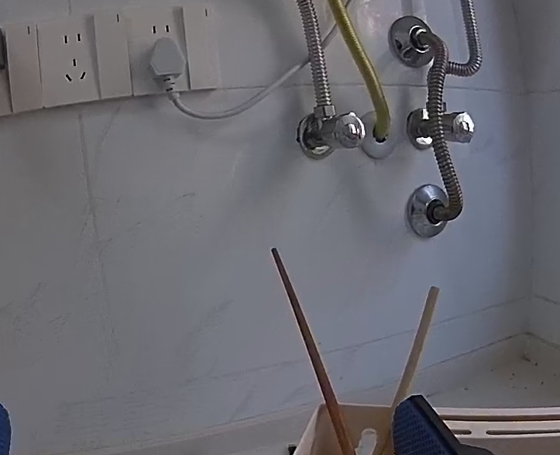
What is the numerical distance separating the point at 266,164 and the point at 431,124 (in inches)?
7.04

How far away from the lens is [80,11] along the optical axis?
401 millimetres

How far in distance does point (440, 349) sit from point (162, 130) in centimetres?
45.3

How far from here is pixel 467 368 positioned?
0.628 m

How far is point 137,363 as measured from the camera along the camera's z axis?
1.520 ft

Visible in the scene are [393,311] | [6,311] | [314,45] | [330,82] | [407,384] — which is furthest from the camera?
[393,311]

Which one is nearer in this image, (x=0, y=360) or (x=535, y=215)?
(x=0, y=360)

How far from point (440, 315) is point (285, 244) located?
0.249 m

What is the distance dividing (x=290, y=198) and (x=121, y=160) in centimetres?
17.8

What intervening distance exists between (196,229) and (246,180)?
0.234ft

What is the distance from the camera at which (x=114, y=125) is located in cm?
42.9

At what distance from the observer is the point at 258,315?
506 millimetres

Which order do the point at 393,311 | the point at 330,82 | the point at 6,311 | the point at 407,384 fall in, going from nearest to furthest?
1. the point at 407,384
2. the point at 6,311
3. the point at 330,82
4. the point at 393,311

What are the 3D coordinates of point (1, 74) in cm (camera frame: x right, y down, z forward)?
(-25.4, -15.1, 37.5)

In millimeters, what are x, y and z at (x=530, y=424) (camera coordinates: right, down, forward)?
(155, 111, 240)

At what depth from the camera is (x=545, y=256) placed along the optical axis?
0.638 metres

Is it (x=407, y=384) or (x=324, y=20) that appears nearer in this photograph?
(x=407, y=384)

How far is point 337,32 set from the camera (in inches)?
19.01

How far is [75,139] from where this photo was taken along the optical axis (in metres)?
0.417

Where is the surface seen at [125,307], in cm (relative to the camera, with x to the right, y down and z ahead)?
(-15.3, 7.9, 45.3)

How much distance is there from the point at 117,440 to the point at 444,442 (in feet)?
1.539

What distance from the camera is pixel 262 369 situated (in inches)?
20.33
